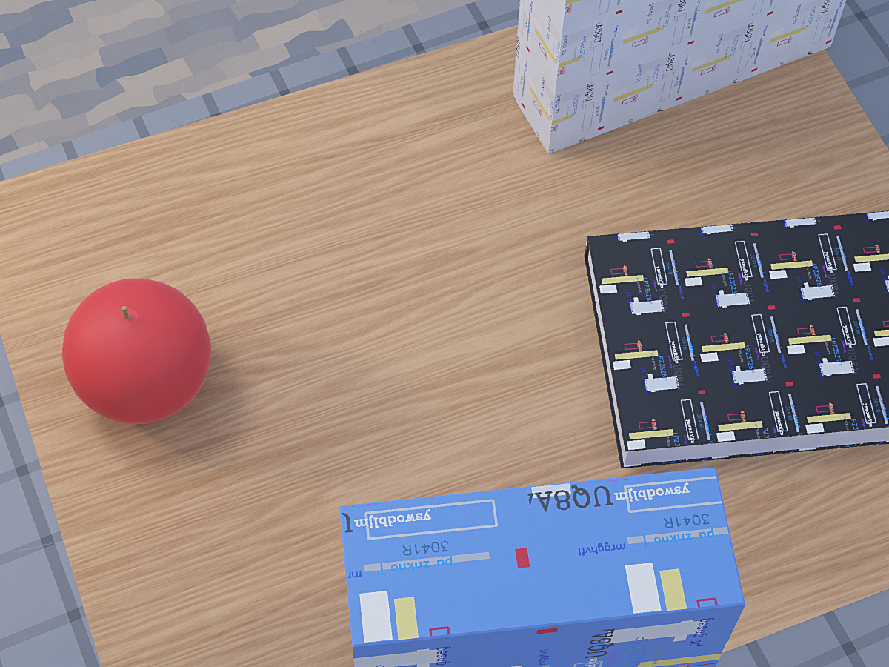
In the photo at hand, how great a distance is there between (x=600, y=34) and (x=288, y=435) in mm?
294

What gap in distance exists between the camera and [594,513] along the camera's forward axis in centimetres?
69.9

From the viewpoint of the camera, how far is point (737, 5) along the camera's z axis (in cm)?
102.2

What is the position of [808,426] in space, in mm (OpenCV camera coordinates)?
(205, 52, 951)

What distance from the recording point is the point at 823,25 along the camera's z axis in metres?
1.087

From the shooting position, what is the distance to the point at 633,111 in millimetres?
1071

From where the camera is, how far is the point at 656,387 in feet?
3.157

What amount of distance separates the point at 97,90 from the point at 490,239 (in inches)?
41.36

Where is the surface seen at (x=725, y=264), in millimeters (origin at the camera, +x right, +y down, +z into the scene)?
(167, -41, 1003)

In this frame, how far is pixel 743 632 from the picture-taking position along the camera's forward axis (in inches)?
36.07

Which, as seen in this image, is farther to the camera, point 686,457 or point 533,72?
point 533,72

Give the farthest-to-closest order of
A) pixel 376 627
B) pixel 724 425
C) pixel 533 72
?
pixel 533 72 → pixel 724 425 → pixel 376 627

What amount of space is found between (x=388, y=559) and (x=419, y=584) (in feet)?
0.055

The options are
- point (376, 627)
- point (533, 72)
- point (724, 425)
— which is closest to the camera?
point (376, 627)

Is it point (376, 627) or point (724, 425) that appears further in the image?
point (724, 425)

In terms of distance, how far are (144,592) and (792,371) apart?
0.385 meters

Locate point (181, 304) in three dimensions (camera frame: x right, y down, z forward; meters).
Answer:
(-0.146, -0.016, 0.938)

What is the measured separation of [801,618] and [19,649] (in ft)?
1.388

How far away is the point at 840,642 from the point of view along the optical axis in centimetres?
91.4

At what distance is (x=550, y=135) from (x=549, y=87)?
0.041 metres

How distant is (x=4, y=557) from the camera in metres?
0.932

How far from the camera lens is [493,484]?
95.7cm
